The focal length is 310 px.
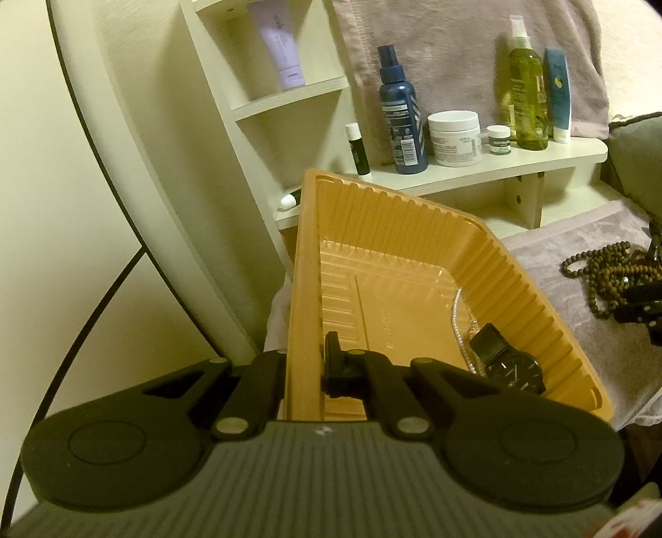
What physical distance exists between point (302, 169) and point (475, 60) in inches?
10.71

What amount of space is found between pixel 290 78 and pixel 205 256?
311 millimetres

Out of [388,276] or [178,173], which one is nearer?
[388,276]

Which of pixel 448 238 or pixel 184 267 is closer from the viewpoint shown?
pixel 448 238

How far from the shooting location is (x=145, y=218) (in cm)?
38.4

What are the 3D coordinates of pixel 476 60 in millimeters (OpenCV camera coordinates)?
(189, -251, 285)

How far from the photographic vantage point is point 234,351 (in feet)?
1.810

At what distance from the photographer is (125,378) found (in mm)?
304

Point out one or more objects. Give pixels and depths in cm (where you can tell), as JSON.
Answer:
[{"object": "black wristwatch", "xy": [511, 366], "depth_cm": 18.2}, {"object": "thin pearl chain", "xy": [459, 323]}, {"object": "orange ribbed plastic tray", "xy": [538, 298], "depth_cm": 21.0}]

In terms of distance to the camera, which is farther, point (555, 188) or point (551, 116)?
point (555, 188)

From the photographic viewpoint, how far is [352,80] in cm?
32.2

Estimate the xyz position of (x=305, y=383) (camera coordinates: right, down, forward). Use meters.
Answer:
(-0.006, 0.040, 0.096)

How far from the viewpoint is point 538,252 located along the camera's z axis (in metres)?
0.300

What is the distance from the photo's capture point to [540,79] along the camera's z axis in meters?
0.255

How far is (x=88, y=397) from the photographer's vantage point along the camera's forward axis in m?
0.238

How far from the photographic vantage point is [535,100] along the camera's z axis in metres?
0.269

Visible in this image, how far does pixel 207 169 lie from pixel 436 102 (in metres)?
0.316

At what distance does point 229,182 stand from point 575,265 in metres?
0.461
